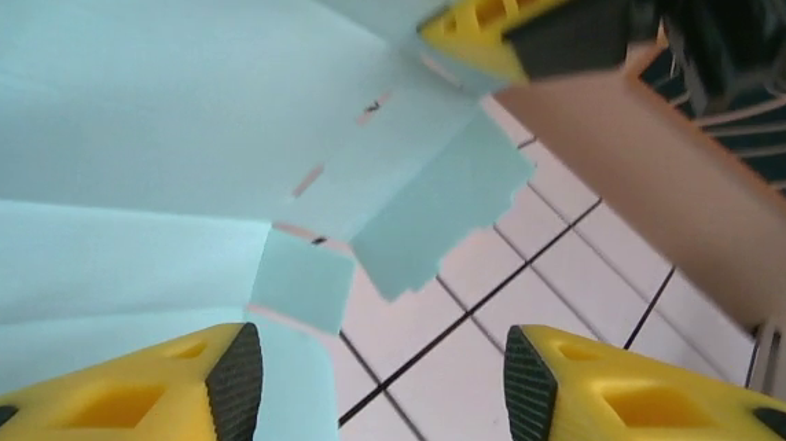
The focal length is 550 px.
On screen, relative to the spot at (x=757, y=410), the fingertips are higher.
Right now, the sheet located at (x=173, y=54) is 10.2 centimeters from the gripper tips.
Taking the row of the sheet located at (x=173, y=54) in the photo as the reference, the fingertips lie below it.
